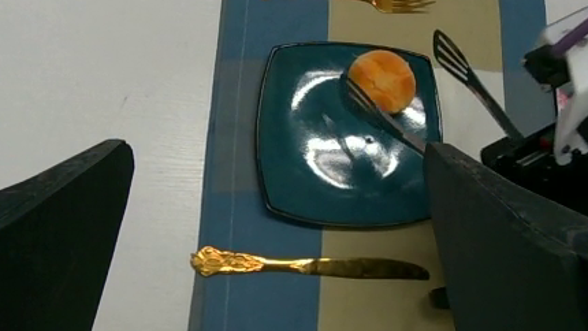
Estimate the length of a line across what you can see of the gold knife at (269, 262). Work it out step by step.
Actual size ≈ 21.7 cm
Endpoints: (190, 261), (418, 265)
Size in pixels = sqrt((418 - 190)^2 + (265 - 261)^2) = 228 px
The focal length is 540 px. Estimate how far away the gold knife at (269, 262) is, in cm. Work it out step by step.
Depth = focal length * actual size / size in pixels = 540 * 21.7 / 228 = 51.4 cm
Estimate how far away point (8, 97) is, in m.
0.52
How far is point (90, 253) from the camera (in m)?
0.12
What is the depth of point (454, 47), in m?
0.58
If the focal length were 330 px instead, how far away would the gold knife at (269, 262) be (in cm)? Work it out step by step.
Depth = focal length * actual size / size in pixels = 330 * 21.7 / 228 = 31.4 cm
